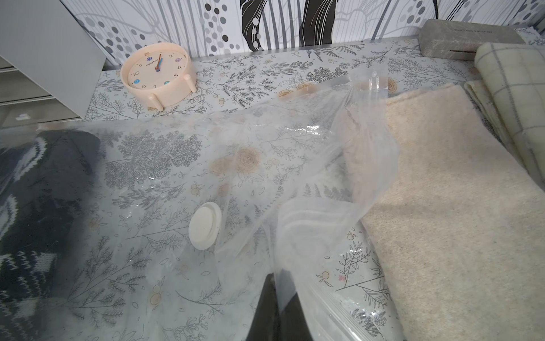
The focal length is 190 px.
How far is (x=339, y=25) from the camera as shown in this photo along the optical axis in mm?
414

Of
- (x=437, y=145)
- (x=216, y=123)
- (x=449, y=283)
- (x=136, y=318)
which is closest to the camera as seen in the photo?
(x=449, y=283)

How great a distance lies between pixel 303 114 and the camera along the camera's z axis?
0.34 metres

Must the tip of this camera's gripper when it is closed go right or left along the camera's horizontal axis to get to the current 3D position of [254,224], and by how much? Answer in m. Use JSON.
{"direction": "left", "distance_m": 0.030}

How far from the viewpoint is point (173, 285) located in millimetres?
240

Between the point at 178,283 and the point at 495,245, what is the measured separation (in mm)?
365

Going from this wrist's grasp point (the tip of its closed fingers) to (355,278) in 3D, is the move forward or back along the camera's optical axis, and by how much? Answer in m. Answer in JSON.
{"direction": "forward", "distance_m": 0.138}

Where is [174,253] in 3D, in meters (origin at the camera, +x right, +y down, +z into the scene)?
(-0.134, 0.102, 0.256)

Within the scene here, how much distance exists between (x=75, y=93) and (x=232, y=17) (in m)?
0.32

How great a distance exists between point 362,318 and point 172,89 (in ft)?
1.39

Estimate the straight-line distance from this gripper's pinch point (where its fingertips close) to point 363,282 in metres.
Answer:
0.19

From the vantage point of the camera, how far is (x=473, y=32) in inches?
14.15

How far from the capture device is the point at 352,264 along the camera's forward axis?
239 millimetres

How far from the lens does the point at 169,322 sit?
0.737 feet

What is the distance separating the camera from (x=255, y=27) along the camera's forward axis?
0.40m

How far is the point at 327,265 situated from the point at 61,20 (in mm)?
574

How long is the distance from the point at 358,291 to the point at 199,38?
0.51 meters

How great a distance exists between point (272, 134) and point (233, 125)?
2.84 inches

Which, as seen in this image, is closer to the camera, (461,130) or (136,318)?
(136,318)

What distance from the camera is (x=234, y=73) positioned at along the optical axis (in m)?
0.39

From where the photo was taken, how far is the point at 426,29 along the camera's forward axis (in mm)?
379

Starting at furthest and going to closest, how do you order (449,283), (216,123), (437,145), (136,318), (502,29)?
(502,29) → (216,123) → (437,145) → (136,318) → (449,283)

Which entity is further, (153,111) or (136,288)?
(153,111)

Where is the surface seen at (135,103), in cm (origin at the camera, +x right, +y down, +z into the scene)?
(-26.9, -12.3, 36.7)

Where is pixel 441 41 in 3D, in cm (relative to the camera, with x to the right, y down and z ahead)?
(30.7, -22.6, 35.6)

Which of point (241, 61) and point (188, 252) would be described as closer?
point (188, 252)

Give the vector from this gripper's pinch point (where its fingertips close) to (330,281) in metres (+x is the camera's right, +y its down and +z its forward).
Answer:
(0.066, 0.075, 0.138)
